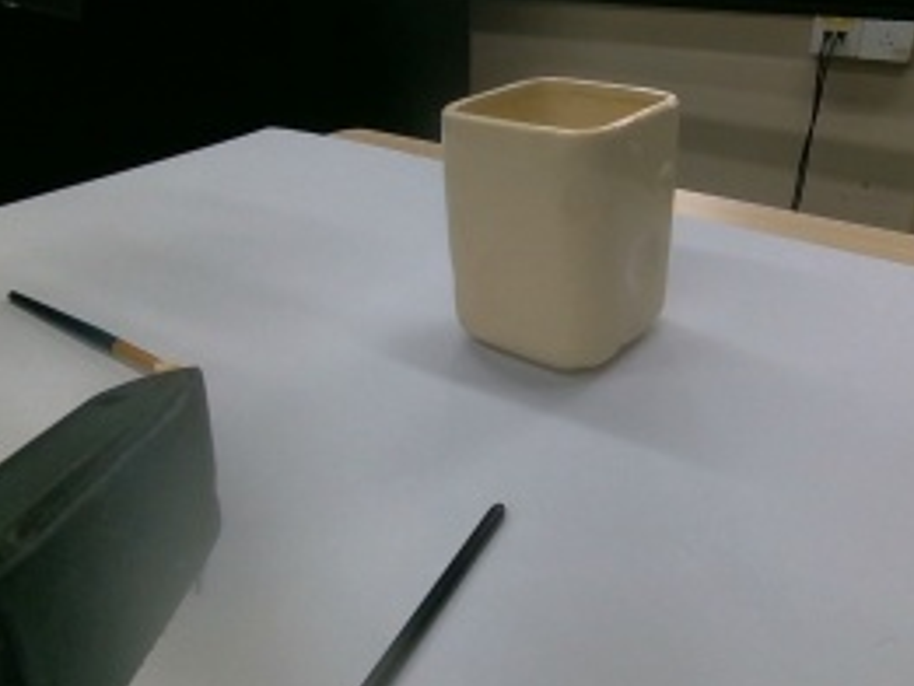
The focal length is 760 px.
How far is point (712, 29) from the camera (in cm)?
147.8
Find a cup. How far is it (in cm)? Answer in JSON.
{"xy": [558, 141], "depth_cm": 28.2}
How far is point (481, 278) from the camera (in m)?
0.336
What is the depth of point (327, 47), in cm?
130.0
